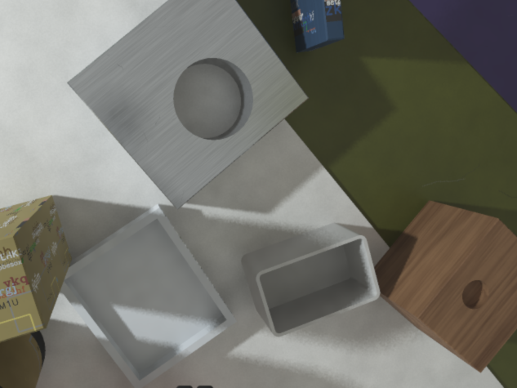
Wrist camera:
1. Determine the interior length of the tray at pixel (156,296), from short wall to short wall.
About 8 centimeters.
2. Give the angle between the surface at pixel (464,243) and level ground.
About 90°.
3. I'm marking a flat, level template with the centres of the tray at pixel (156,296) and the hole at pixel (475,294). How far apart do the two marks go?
About 18 centimeters.
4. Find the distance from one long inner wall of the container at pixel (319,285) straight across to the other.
About 4 centimeters.
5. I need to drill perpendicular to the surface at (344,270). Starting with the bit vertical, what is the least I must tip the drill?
About 1°.
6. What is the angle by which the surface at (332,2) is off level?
About 0°.
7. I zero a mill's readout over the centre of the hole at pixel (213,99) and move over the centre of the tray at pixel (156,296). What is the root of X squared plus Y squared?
About 12 centimeters.
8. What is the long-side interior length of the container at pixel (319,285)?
About 7 centimeters.
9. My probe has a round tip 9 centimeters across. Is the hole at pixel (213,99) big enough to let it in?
No.
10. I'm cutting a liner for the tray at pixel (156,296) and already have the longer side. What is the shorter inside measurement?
About 6 centimeters.
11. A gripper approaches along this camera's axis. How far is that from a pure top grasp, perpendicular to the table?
About 17°.
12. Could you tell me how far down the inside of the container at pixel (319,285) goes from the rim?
About 4 centimeters.
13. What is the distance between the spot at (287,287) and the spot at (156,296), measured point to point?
About 8 centimeters.
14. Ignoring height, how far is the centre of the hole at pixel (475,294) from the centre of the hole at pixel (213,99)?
About 18 centimeters.
